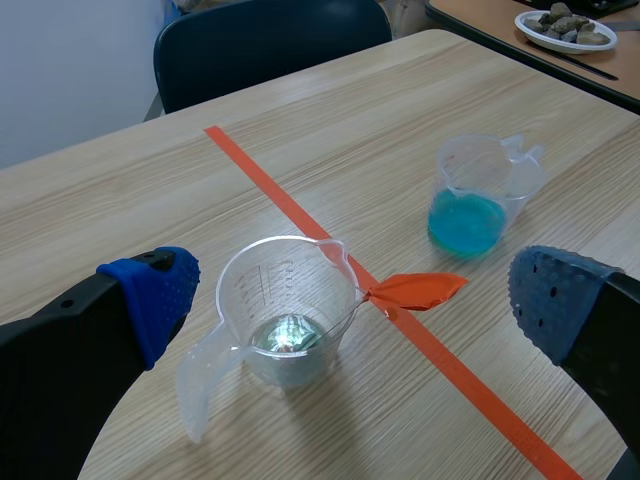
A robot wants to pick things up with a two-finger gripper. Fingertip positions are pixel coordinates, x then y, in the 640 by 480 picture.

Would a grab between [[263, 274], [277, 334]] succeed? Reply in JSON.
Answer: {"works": false, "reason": "too_narrow"}

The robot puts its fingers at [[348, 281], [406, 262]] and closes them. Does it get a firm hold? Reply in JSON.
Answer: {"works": false, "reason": "finger_hits_object"}

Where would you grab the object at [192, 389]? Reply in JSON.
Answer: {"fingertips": [[194, 326], [265, 322]]}

